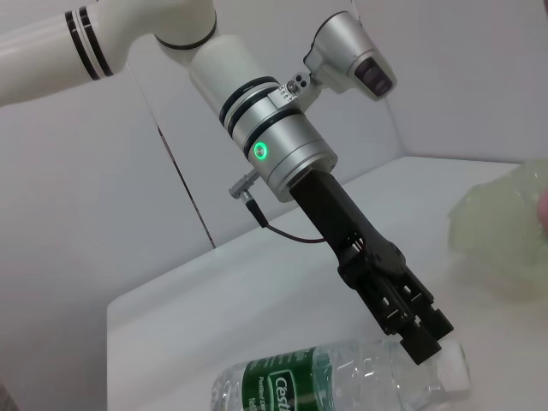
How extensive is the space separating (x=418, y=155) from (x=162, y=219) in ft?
1.576

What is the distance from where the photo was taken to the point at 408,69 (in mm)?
864

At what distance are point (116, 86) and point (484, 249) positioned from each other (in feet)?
2.000

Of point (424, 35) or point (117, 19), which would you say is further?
point (424, 35)

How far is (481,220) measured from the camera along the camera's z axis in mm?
512

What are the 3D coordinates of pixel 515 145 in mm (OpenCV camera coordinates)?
(326, -84, 724)

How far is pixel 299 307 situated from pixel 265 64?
47.7 centimetres

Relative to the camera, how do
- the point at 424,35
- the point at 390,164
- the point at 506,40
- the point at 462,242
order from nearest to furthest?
1. the point at 462,242
2. the point at 506,40
3. the point at 424,35
4. the point at 390,164

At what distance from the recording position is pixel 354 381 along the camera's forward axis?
1.137 feet

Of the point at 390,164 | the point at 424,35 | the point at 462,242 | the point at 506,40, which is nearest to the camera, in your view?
the point at 462,242

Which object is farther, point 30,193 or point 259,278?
point 30,193

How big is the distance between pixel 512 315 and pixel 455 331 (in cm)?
4.5

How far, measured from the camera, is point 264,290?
65.8 cm

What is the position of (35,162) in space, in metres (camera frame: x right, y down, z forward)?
(-0.381, -0.070, 0.817)

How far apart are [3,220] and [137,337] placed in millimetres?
318

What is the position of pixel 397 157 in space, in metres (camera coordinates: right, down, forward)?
(0.227, -0.096, 1.002)

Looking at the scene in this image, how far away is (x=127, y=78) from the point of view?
834 millimetres

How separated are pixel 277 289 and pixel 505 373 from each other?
329mm

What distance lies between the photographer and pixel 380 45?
89.8 cm

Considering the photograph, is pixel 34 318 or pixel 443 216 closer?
pixel 443 216

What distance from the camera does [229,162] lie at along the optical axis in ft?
3.003

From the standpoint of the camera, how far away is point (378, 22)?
873 mm

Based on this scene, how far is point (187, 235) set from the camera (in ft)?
3.013
